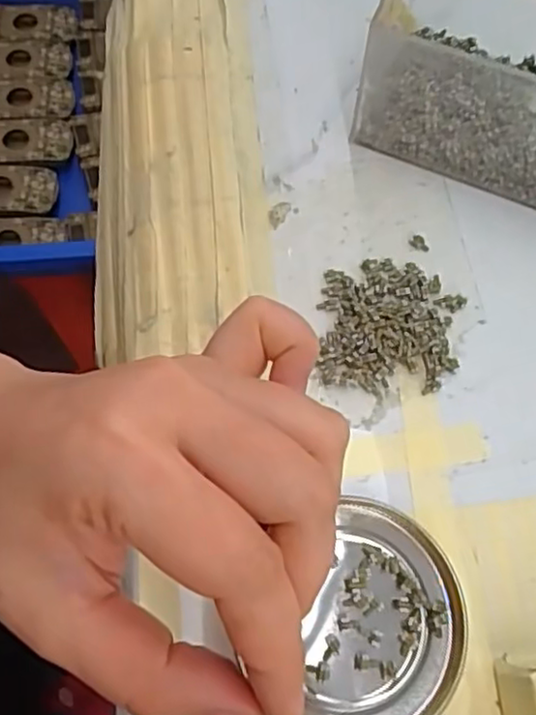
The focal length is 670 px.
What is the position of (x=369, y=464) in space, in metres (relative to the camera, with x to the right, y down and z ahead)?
(0.040, 0.041, 0.264)

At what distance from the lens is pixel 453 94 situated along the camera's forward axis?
305 millimetres

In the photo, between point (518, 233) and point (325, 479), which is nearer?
point (325, 479)

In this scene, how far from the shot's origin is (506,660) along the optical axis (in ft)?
0.790

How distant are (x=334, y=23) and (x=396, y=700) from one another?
1.029 feet

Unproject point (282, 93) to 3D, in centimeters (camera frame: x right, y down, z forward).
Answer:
(0.8, -13.3, 32.7)

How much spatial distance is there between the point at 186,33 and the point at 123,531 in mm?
278

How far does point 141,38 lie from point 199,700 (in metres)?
0.306

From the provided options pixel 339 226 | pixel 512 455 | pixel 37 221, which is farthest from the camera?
pixel 37 221

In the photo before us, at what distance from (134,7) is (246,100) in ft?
0.290

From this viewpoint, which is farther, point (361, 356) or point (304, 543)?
point (361, 356)

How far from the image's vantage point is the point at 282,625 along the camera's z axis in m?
0.147

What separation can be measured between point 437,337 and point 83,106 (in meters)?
0.516

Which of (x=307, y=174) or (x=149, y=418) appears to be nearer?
(x=149, y=418)

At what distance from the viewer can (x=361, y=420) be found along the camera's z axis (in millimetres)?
271

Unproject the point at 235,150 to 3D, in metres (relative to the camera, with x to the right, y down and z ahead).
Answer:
(-0.015, -0.098, 0.310)

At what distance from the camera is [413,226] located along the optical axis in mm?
303

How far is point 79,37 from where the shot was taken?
2.225 ft

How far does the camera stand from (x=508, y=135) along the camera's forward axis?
0.297 meters

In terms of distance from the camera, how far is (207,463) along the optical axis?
0.151 m

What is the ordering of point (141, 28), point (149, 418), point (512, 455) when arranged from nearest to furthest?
1. point (149, 418)
2. point (512, 455)
3. point (141, 28)

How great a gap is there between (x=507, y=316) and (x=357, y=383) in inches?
2.97

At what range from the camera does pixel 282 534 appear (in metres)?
0.154
